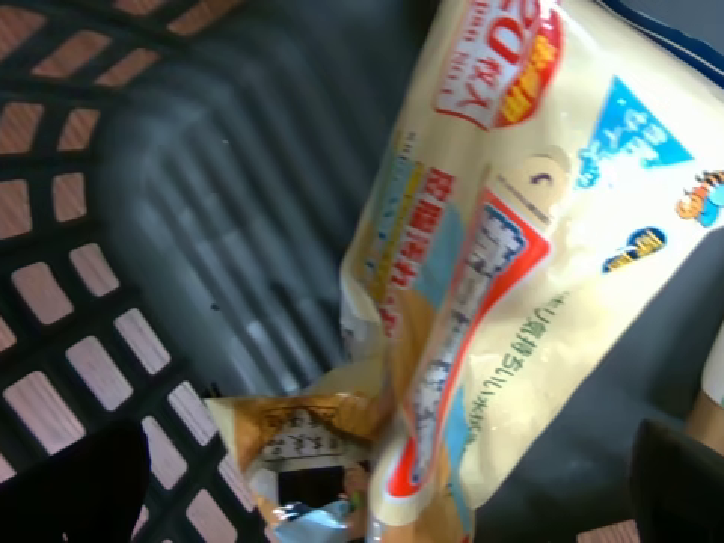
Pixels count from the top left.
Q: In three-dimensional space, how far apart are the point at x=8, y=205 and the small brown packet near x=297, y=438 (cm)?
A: I'd say 11.6 cm.
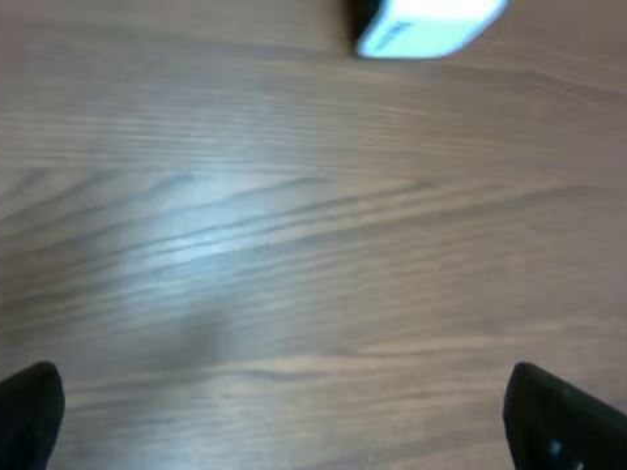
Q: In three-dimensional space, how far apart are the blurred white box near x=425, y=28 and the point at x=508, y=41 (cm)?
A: I'd say 13.6 cm.
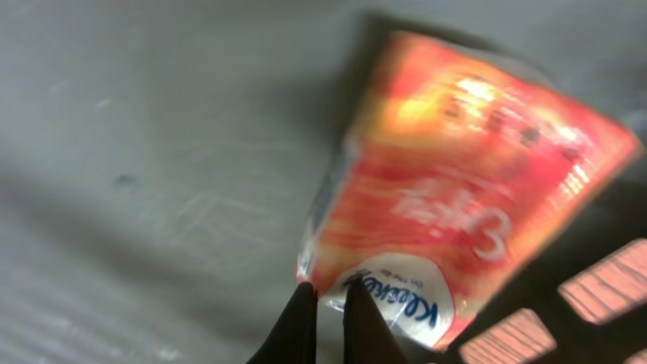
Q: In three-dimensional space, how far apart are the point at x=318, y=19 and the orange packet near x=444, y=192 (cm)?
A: I'd say 6.3 cm.
